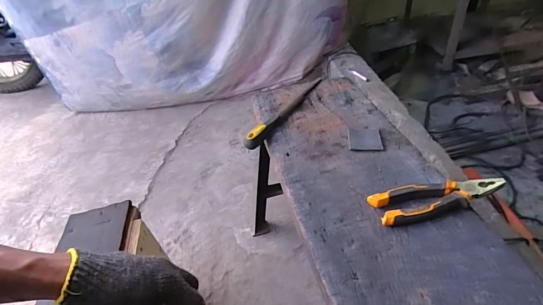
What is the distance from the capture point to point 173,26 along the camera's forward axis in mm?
1381

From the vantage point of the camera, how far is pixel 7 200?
1.254m

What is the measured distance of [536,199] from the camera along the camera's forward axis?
1.352 m

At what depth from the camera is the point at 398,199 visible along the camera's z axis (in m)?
0.512

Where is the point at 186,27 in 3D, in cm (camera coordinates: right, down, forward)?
(-34.6, -51.2, 142.5)

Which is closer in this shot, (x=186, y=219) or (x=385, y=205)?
(x=385, y=205)

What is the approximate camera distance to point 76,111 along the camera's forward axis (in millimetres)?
1697

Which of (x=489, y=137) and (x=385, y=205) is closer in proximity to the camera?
(x=385, y=205)

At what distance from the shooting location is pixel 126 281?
35.0 cm

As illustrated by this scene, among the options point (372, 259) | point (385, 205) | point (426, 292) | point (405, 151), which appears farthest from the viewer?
point (405, 151)

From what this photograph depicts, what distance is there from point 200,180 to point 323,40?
32.18 inches

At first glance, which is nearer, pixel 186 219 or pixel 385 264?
pixel 385 264

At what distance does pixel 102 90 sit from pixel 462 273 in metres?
1.527

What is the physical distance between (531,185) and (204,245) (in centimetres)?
131.4

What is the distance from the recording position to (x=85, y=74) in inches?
58.12

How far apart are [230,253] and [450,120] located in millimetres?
1356

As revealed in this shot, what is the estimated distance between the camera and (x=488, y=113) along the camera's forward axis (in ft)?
5.792

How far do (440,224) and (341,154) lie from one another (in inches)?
8.00

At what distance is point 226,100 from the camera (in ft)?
5.353

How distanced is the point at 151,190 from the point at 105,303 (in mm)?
922

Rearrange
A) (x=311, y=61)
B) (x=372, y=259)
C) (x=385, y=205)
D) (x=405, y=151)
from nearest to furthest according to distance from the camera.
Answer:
1. (x=372, y=259)
2. (x=385, y=205)
3. (x=405, y=151)
4. (x=311, y=61)

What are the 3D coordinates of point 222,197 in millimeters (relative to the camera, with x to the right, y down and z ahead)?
(-162, 148, 1154)

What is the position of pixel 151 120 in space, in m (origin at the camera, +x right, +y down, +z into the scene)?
(-0.542, -0.146, 1.576)
